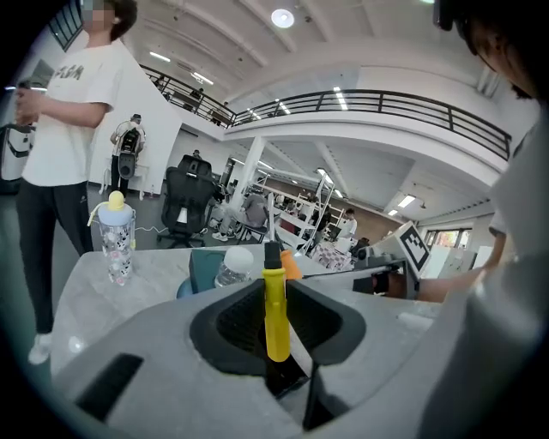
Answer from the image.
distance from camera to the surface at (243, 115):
4296 mm
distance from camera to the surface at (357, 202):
5076 mm
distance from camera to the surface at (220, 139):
4577 mm
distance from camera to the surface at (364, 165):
2930 mm
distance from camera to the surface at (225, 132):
4435 mm
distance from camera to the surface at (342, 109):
2056 mm
